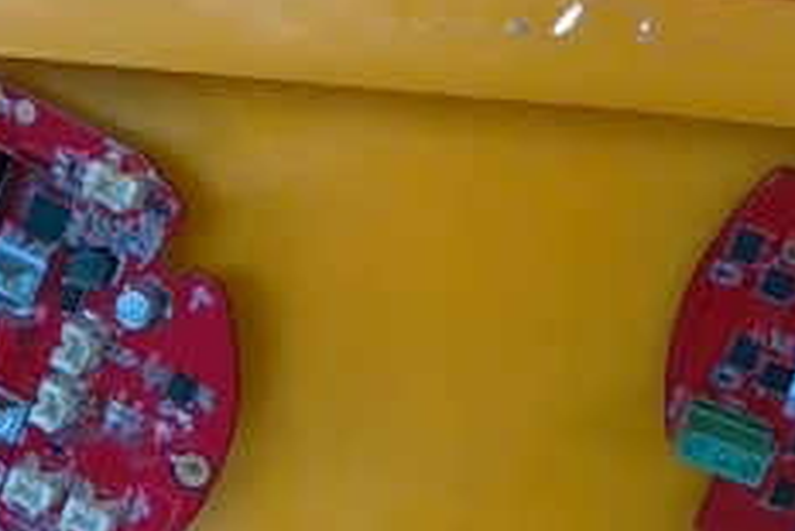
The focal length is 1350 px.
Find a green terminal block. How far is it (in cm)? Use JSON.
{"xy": [717, 440], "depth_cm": 23.3}
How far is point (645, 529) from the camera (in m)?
0.256
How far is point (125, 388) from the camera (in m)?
0.226
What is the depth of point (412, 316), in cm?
23.8
